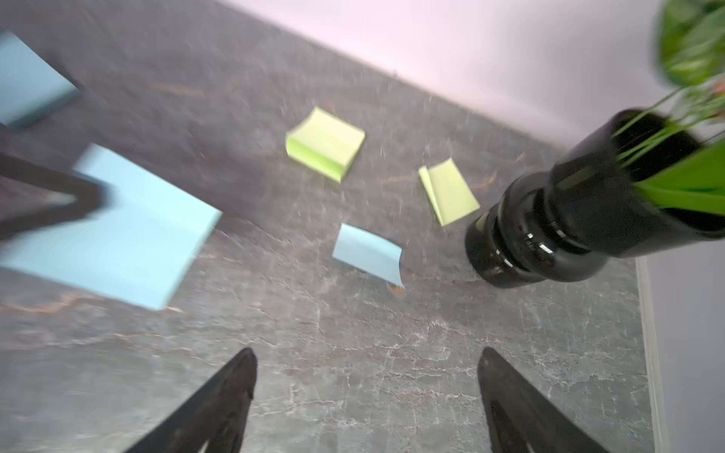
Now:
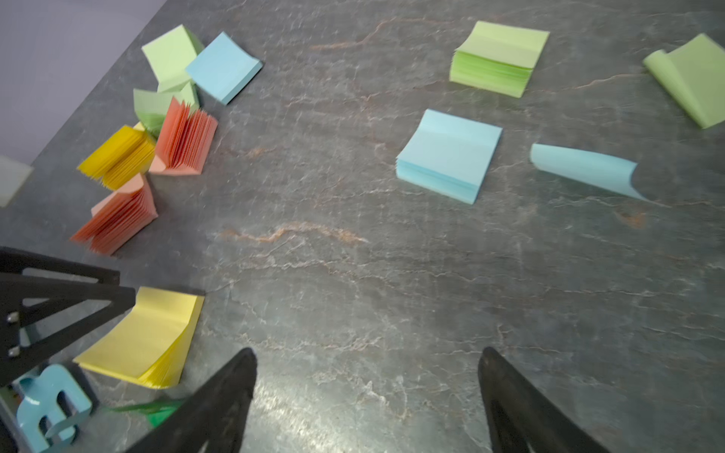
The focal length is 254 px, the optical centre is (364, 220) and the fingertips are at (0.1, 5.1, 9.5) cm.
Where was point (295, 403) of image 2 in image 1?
out of view
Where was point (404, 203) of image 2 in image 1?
[226, 270]
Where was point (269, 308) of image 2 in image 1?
[35, 400]
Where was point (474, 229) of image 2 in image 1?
[285, 297]
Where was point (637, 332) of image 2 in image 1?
[386, 377]
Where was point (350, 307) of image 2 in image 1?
[146, 386]
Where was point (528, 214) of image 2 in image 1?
[329, 284]
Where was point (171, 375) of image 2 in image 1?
out of view
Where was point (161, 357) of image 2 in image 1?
out of view
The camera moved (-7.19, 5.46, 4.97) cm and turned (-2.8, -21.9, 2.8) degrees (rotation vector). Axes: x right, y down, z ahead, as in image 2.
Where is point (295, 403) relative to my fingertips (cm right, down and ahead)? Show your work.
Same point in image 1: out of view, so can't triangulate
Estimated depth ≈ 21.2 cm
Right of the camera ≈ -5.7 cm
Down from the camera ≈ 14.3 cm
From the fingertips = (right, down, depth) - fingertips = (-5.7, 14.3, 21.2) - (0.1, 5.1, 9.5) = (-5.8, 9.2, 11.7) cm
Between the fingers? no
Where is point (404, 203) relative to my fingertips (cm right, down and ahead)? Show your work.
Same point in image 1: (226, 270)
Lens distortion: small
With the camera's turn undone = (226, 270) rotated by (2.8, 21.9, -2.8) degrees = (337, 256)
Shift in x = 337 - 404 = -67 px
Pixels from centre = 337 - 364 = -27 px
Depth = (focal length · move right - pixels from centre · move ahead) / shift = (254 · (-7.19) - (-27) · 4.97) / (-67) = (-1826.26 - (-134.19)) / (-67) = -1692.07 / (-67) = 25.3 cm
Right of the camera = (x - centre x) · depth / focal length = (404 - 364) · 25.3 / 254 = 4.0 cm
Down from the camera = (y - centre y) · depth / focal length = (203 - 220) · 25.3 / 254 = -1.7 cm
From the fingertips = (right, down, depth) - fingertips = (4.0, -1.7, 25.3) - (0.1, 5.1, 9.5) = (3.9, -6.8, 15.8) cm
Between the fingers? no
